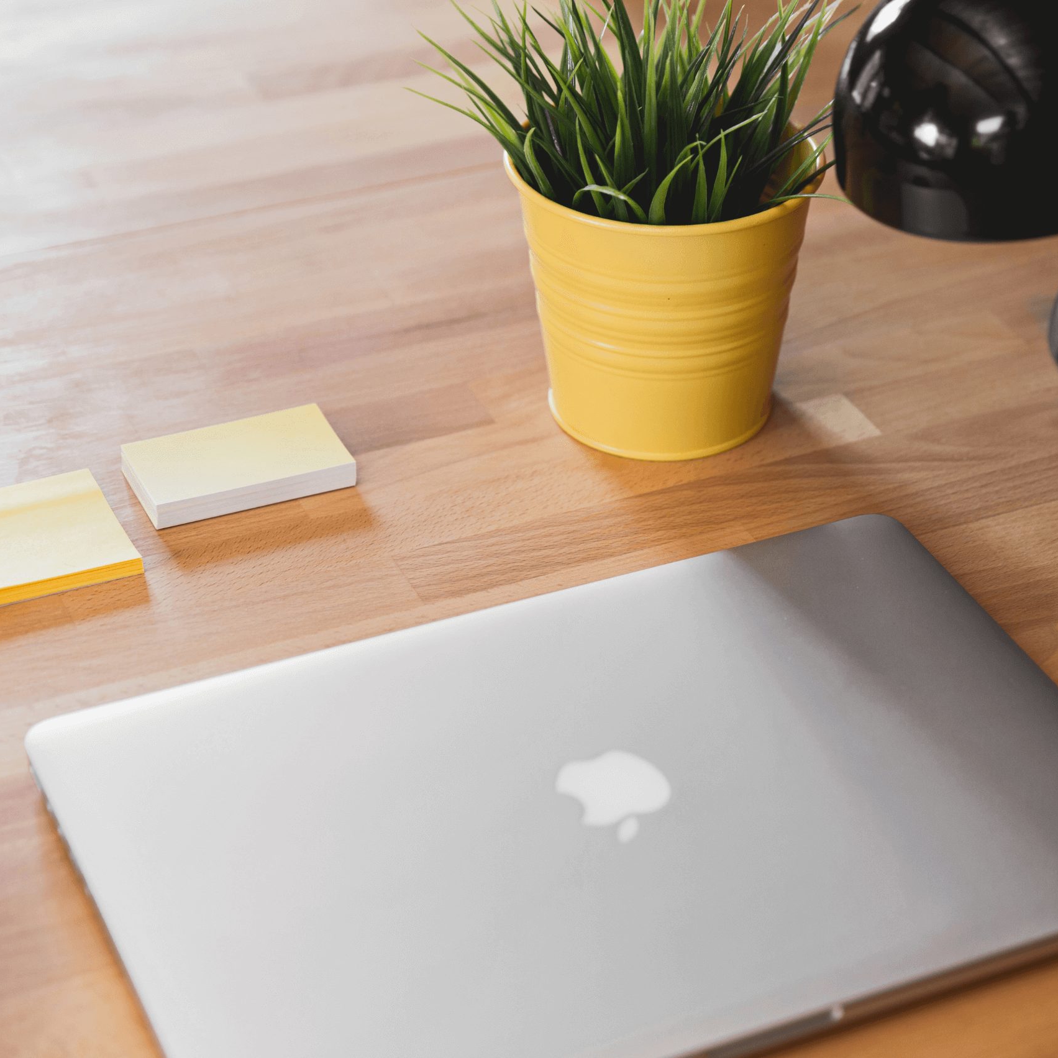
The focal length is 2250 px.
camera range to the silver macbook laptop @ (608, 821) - 72.3 cm
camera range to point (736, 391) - 89.7 cm
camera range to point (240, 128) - 114.9 cm
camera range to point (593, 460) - 90.9 cm
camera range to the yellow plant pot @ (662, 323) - 85.7 cm
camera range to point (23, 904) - 72.1 cm
